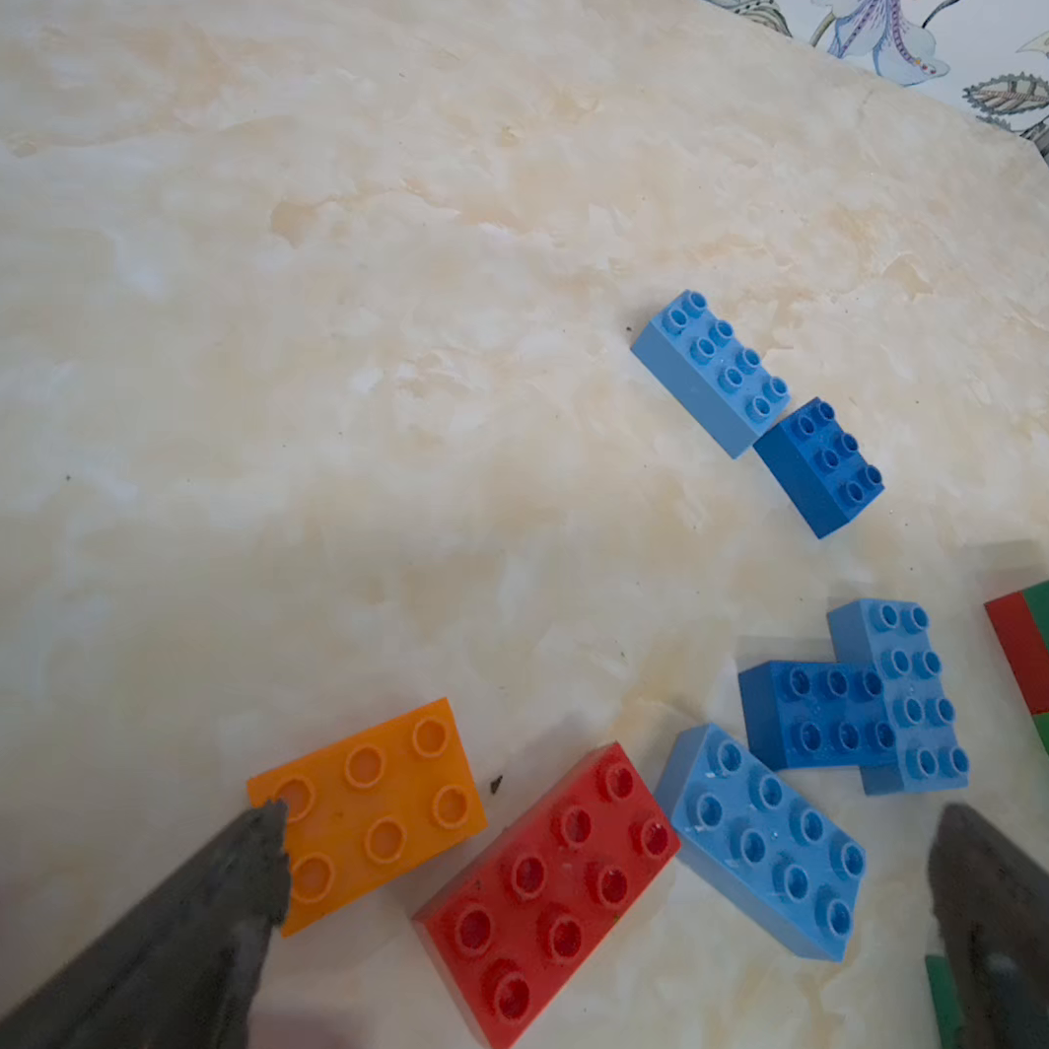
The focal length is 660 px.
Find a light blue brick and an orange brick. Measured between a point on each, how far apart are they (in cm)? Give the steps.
Light blue brick: pixel (761, 841), depth ≈ 18.6 cm
Orange brick: pixel (380, 796), depth ≈ 15.4 cm
Offset in the image plane ≈ 9.9 cm
Depth offset = 18.6 − 15.4 = 3.2 cm
Total distance = √(offset in the image plane² + depth offset²) = √(9.9² + 3.2²) = 10.4 cm
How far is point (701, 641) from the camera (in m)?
0.233
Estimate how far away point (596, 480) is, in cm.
24.4
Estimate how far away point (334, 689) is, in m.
0.177
